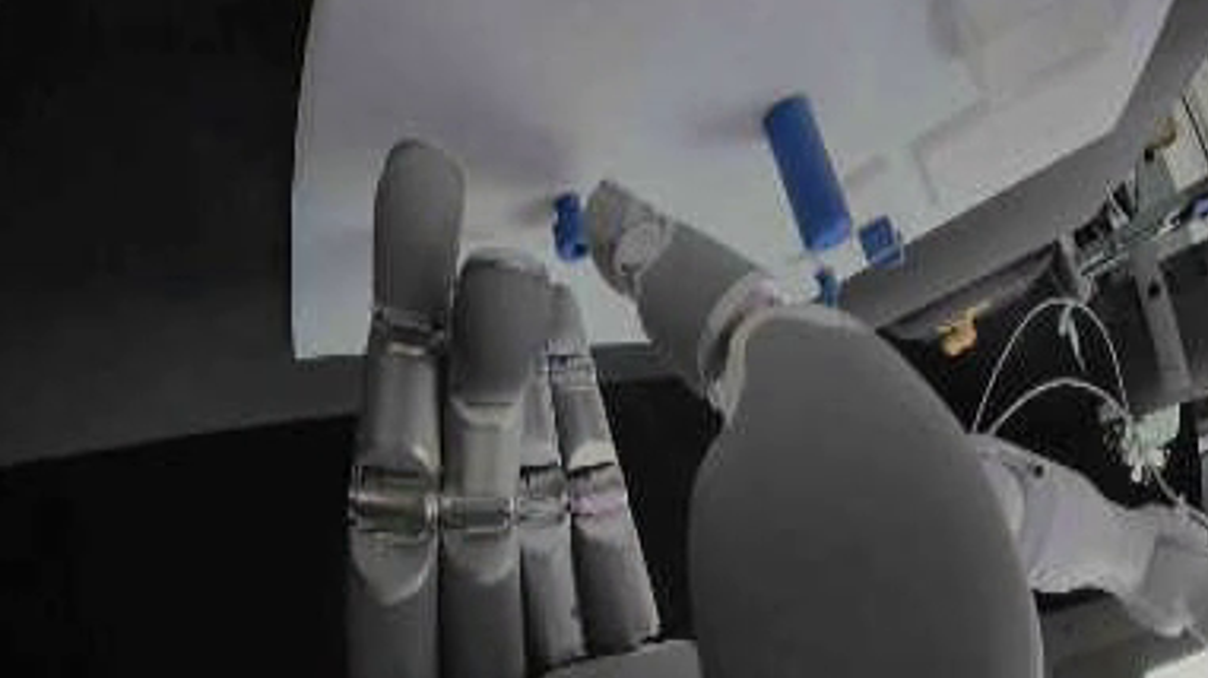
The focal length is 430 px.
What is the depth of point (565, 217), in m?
0.13
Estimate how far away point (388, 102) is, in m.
0.08
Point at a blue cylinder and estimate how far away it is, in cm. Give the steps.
Location: (791, 125)
Edge pixels: (783, 99), (832, 246)
Span in the image = sqrt((832 - 783)^2 + (246 - 99)^2) = 155 px
Actual span: about 4.1 cm
Distance from the camera = focal length * actual span / span in the image = 430 * 4.1 / 155 = 11.4 cm
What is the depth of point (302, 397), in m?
0.22
